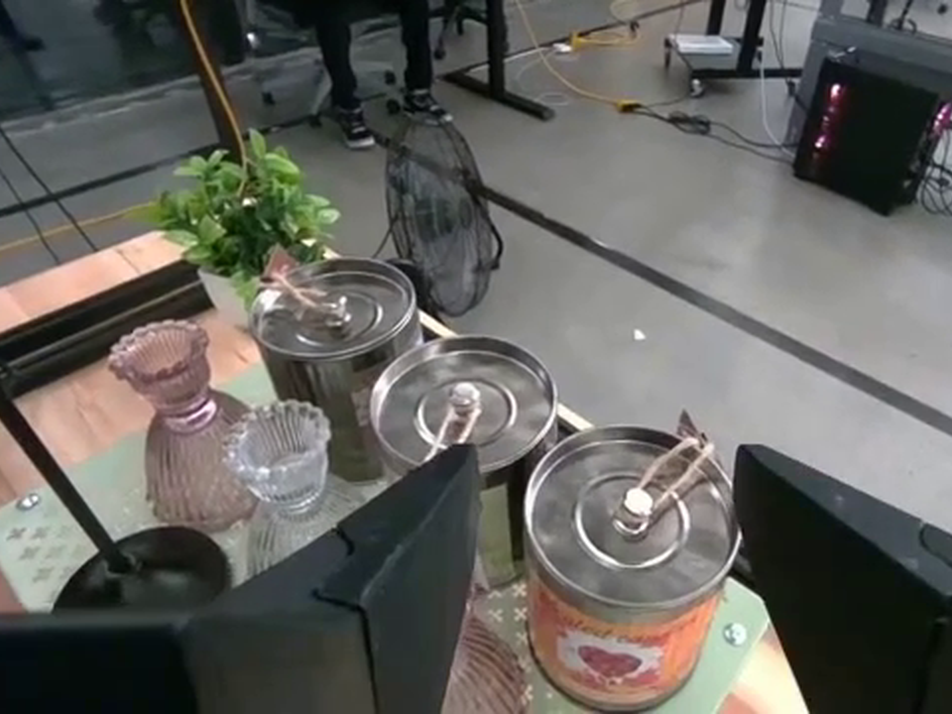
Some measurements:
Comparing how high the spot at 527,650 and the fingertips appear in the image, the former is lower.
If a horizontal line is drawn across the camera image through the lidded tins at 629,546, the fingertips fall above it.
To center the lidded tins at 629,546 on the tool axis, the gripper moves 0.013 meters to the right and 0.079 meters down.
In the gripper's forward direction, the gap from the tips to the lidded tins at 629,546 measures 0.085 meters.
